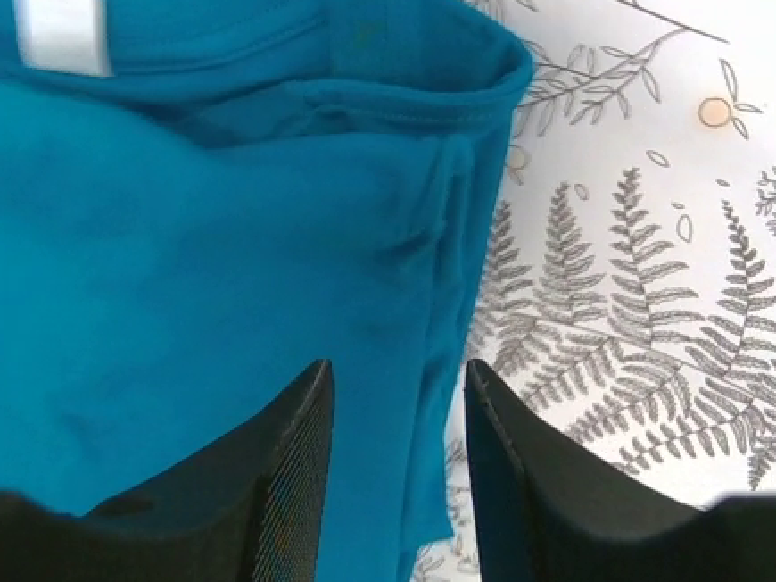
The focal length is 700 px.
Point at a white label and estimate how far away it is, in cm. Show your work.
Position in the image: (59, 22)
Endpoints: (18, 31), (106, 31)
Span in the image = 106 - 18 = 88 px
True span ~ 2.7 cm
Distance from the camera = focal length * true span / span in the image = 700 * 2.7 / 88 = 21.5 cm
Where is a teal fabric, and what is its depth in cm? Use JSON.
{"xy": [88, 268], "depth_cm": 19.7}
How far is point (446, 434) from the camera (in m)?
0.238
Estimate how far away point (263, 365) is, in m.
0.205
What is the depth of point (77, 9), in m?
0.202
